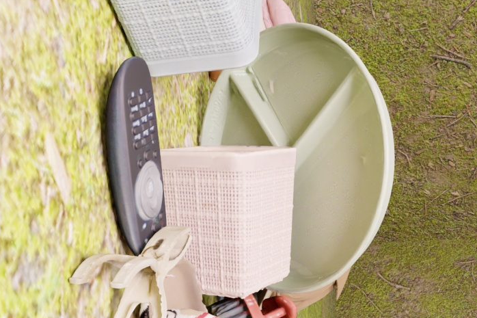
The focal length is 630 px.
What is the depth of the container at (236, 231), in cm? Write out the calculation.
Edges: (231, 145), (231, 297)
Physical size ≈ 12.2 cm
Size in pixels = 297 - 145 = 152 px
Distance from the camera = focal length · physical size / size in pixels = 630 · 12.2 / 152 = 50.6 cm
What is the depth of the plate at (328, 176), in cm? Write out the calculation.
Edges: (260, 35), (367, 247)
Physical size ≈ 20.6 cm
Size in pixels = √((367 - 260)² + (247 - 35)²) = 237 px
Distance from the camera = focal length · physical size / size in pixels = 630 · 20.6 / 237 = 54.8 cm
